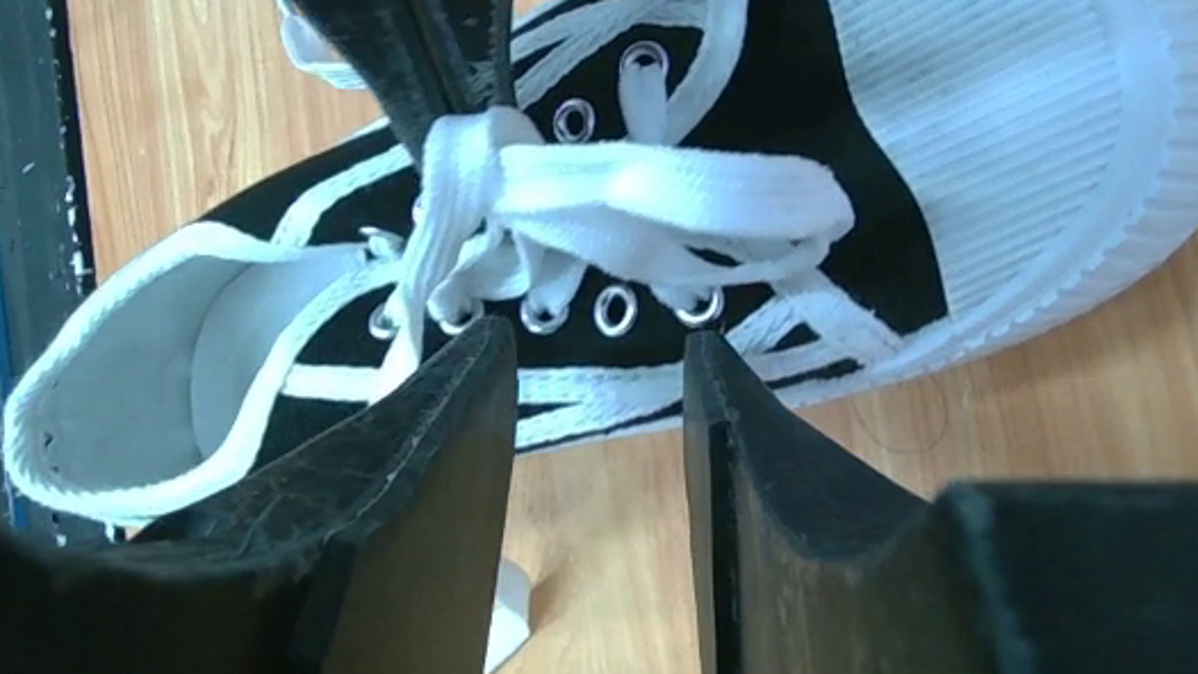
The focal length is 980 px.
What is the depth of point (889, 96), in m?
0.147
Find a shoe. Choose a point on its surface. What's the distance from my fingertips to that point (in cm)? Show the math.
Where the fingertips would meet: pixel (595, 348), depth ≈ 14.9 cm
Shoe: pixel (868, 133), depth ≈ 14.9 cm
Ahead = object depth - fingertip depth = 14.9 - 14.9 = 0.0 cm
Right of the fingertips ≈ 4.2 cm
Down from the fingertips ≈ -3.3 cm
Distance = √(ahead² + right² + down²) = √(0.0² + 4.2² + (-3.3)²) = 5.3 cm
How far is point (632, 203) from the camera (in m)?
0.123
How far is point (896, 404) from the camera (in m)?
0.190
